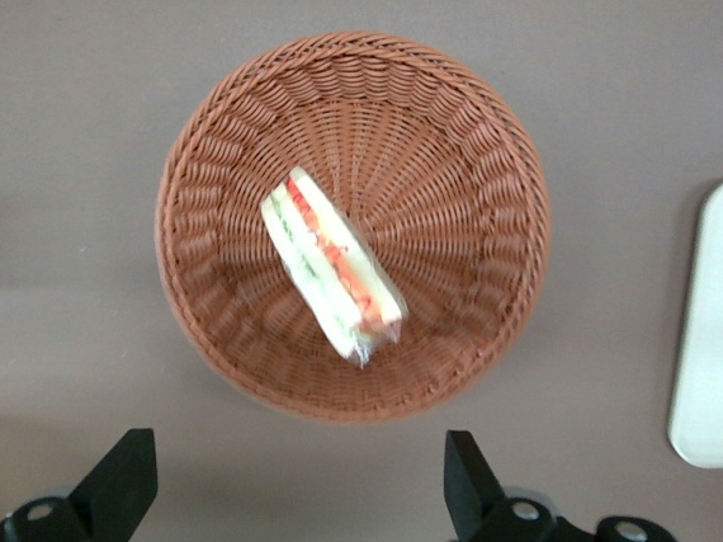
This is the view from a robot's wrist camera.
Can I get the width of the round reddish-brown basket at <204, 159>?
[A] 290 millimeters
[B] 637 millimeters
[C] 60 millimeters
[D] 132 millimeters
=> [A]
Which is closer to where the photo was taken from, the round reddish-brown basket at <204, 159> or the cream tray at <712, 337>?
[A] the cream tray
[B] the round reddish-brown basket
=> [B]
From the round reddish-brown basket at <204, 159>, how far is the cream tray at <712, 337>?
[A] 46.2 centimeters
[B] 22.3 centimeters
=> [A]
